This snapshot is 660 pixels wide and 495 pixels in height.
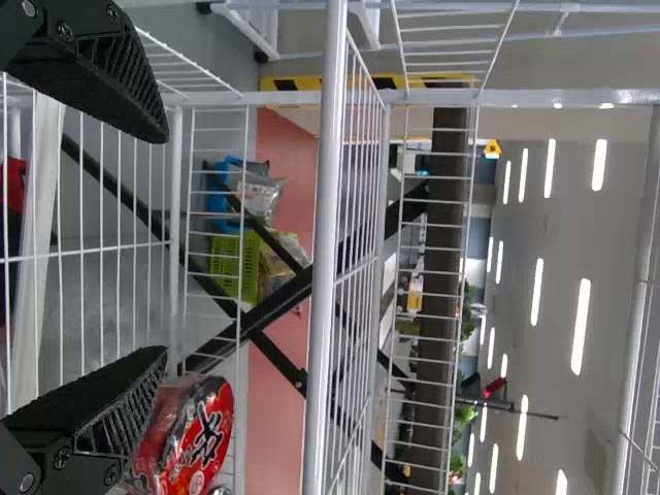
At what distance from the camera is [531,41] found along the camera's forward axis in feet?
4.283

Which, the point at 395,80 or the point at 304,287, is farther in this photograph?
the point at 395,80

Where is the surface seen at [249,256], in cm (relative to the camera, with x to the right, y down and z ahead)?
(-24.7, 3.9, 125.3)

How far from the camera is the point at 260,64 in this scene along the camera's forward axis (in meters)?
1.566

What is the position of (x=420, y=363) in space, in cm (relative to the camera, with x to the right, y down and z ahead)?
(10.7, 14.2, 47.7)

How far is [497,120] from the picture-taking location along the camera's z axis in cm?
165.1

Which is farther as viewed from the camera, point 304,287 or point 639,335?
point 304,287

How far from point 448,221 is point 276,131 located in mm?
1515

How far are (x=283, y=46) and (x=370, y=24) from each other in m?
0.444

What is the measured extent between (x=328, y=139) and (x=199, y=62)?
1.172m

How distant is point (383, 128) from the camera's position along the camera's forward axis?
17.45 inches

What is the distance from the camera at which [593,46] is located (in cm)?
126.0

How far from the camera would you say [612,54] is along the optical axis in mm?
1249

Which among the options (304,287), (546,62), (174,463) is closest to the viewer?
(174,463)

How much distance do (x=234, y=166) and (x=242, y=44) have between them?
0.484 metres

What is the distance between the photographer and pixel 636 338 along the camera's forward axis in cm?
41.3

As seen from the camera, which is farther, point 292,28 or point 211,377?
point 292,28

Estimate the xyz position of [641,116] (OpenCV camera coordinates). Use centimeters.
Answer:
(114.7, -46.9, 147.1)

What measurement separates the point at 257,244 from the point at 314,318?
3.427 feet

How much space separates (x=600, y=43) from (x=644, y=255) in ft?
3.890

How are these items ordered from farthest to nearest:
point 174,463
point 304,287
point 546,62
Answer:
point 546,62 → point 304,287 → point 174,463

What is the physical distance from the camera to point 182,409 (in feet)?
1.294

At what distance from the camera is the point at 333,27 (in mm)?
213
